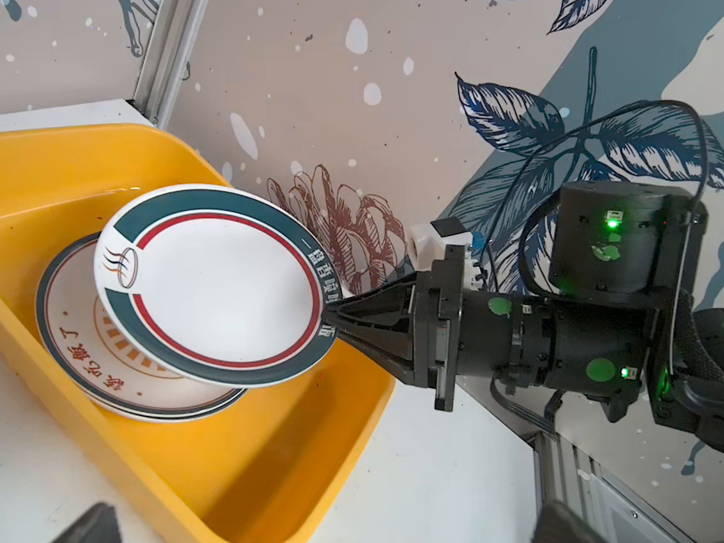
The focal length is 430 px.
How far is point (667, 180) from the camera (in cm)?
44.0
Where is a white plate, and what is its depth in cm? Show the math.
Position in the image: (124, 380)
Opposite edges: (47, 267), (191, 419)
Apparent span = sqrt((191 - 47)^2 + (419 - 267)^2) = 209 px
True span: about 15.6 cm
Distance = focal length * true span / apparent span = 430 * 15.6 / 209 = 32.1 cm
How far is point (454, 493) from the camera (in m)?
0.44
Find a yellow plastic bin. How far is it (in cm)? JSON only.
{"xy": [235, 479], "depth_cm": 32.8}
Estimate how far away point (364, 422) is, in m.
0.34
